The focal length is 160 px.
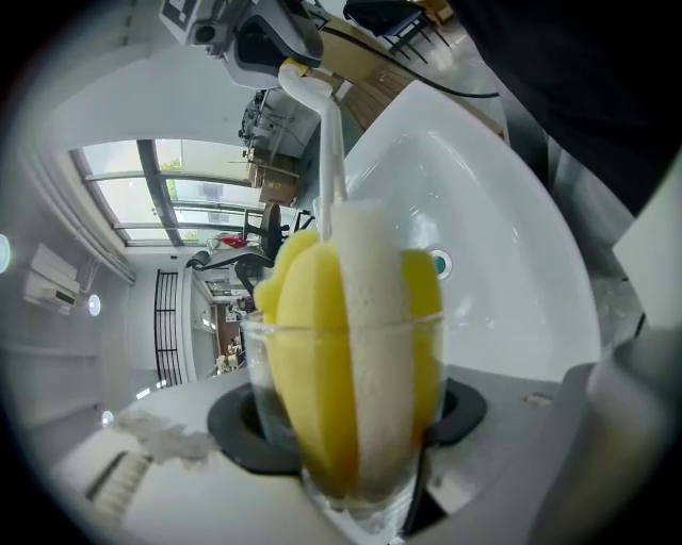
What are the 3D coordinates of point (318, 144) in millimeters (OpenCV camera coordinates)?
(-353, -1653, 1624)

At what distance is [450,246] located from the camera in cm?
27.6

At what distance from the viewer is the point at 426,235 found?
0.307 metres

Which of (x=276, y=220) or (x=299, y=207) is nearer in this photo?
(x=276, y=220)

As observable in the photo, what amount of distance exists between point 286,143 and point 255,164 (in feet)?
1.799

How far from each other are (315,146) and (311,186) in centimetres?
56.4

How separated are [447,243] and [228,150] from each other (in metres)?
3.253

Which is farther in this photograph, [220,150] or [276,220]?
[220,150]

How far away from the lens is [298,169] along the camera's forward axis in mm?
2069

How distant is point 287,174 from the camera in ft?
6.308

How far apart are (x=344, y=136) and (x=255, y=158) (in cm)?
133.1

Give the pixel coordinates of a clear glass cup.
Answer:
[258, 374]

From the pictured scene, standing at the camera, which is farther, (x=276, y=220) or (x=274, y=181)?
(x=274, y=181)

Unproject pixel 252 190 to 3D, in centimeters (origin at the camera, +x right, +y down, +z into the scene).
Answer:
(-194.5, -181.8, 278.1)

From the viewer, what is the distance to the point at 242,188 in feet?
8.739

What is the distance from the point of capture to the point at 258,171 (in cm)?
176.8

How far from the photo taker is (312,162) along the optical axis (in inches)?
67.94

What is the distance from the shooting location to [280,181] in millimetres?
1854
